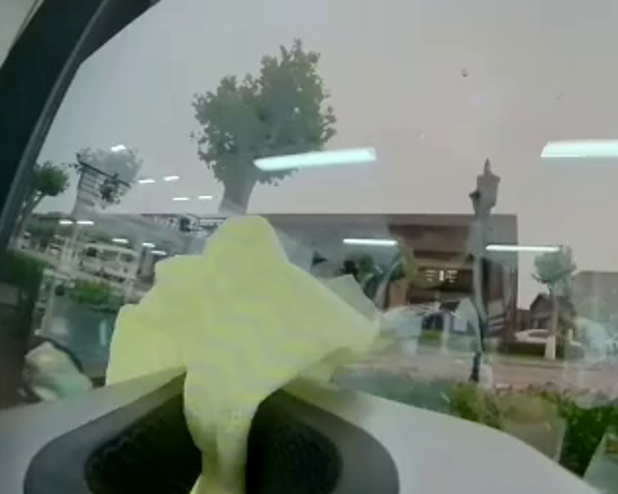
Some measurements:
Any idea how far pixel (50, 71) is from pixel (87, 46) in centimeters?
11.9 cm.

What is the depth value of pixel (87, 46) in centimeters?
44.6 cm.

Let me know the depth of pixel (38, 81). (Unit: centimeters)
36.6 cm.

Checking: how far is pixel (2, 314) from my camera right now in centimeters?
35.0 cm.

Depth estimate for pixel (50, 71), please. (Unit: centimeters)
38.4 cm.

